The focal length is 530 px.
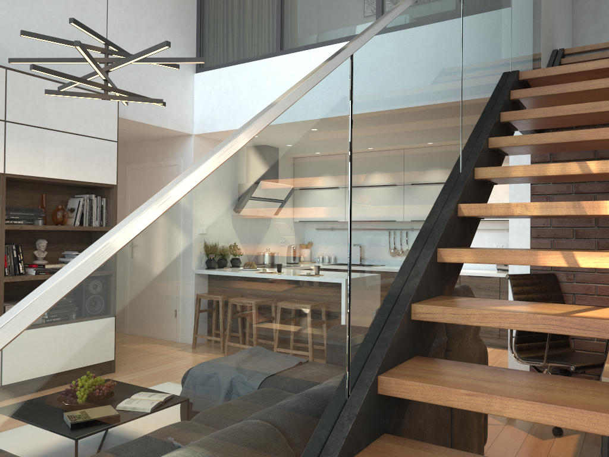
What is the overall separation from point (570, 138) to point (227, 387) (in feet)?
6.67

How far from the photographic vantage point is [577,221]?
3.94m

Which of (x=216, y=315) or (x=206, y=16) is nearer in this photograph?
(x=216, y=315)

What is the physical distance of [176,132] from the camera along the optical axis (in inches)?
234

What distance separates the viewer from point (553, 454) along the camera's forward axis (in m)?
3.06

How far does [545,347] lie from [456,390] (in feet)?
9.22

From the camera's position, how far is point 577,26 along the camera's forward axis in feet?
25.0

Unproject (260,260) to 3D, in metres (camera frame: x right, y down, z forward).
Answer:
(-0.09, 0.07, 1.09)

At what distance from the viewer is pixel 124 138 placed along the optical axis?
21.0ft

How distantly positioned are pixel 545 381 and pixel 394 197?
2.23ft

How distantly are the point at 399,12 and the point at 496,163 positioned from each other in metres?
1.27

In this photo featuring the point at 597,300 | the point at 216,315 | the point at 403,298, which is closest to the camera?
the point at 216,315

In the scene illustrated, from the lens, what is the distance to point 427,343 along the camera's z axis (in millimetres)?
1820

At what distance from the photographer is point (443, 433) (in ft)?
7.71

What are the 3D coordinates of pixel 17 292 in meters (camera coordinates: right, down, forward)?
(-2.36, 0.53, 4.33)

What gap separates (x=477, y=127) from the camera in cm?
254

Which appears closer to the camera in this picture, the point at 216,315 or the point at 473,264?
the point at 216,315

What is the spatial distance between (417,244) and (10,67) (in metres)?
3.95

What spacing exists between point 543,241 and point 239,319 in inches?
142

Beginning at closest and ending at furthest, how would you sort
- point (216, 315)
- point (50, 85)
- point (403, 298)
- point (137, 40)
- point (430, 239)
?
1. point (216, 315)
2. point (403, 298)
3. point (430, 239)
4. point (50, 85)
5. point (137, 40)

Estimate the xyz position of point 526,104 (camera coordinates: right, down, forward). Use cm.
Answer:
(130, -73, 309)

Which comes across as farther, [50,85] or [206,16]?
[206,16]

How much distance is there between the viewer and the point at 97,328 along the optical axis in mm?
761
